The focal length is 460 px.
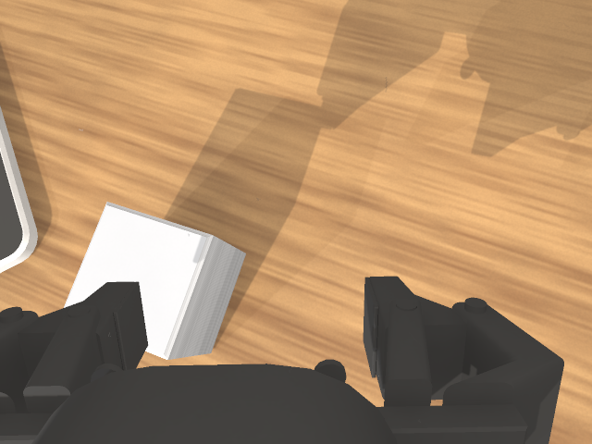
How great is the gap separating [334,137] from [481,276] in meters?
0.08

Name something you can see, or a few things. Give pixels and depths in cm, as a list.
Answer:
- cube (166,276): 14.8 cm

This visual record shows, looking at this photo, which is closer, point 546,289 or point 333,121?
point 546,289

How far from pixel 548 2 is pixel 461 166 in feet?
0.26

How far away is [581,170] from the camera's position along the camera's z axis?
6.79 inches

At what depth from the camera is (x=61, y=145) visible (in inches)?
8.47

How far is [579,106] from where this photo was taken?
0.18m

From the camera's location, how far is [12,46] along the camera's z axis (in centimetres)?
23.3

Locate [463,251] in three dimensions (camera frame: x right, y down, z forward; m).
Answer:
(0.063, 0.011, 0.173)

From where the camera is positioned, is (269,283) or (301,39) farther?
(301,39)

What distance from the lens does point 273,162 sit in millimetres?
195

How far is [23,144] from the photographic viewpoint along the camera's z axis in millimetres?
219

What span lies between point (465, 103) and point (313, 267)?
0.09m

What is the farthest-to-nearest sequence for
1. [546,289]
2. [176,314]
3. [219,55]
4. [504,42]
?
[219,55]
[504,42]
[546,289]
[176,314]

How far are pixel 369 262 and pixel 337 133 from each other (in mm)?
55

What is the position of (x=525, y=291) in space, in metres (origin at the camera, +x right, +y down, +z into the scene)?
(0.083, 0.025, 0.167)

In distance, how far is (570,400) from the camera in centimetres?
15.7

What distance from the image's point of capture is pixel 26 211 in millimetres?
205
